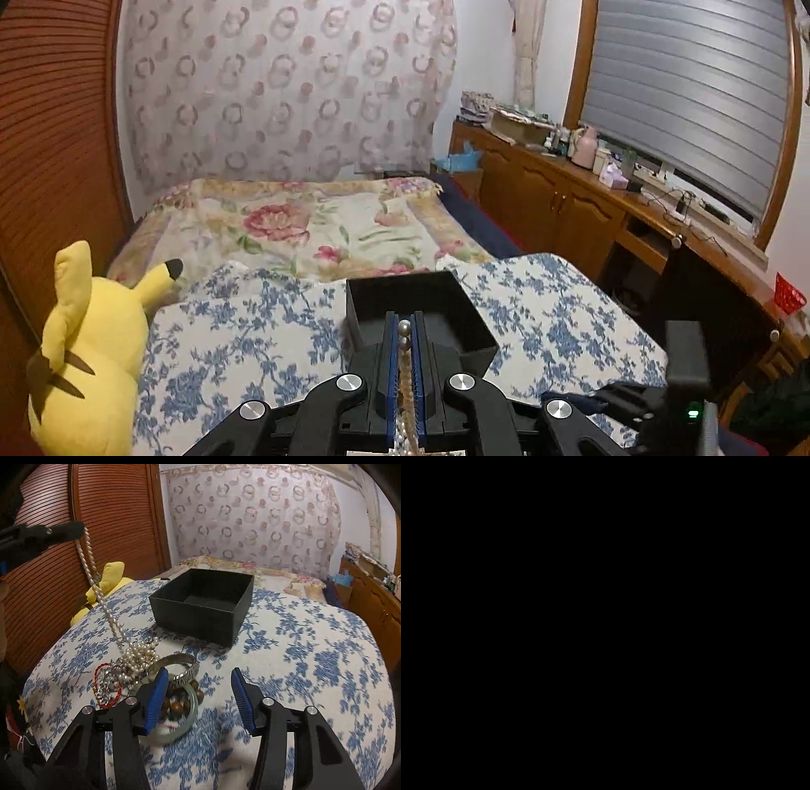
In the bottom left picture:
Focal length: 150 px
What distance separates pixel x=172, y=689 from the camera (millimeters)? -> Approximately 147 millimeters
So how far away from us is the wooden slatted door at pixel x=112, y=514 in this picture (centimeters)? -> Approximately 64.7 centimeters
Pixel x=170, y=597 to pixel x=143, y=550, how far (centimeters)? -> Approximately 105.1 centimeters
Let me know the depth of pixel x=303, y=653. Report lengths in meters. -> Approximately 0.177 meters
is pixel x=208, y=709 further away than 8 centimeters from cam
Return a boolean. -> True
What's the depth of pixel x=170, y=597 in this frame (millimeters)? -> Approximately 257 millimeters
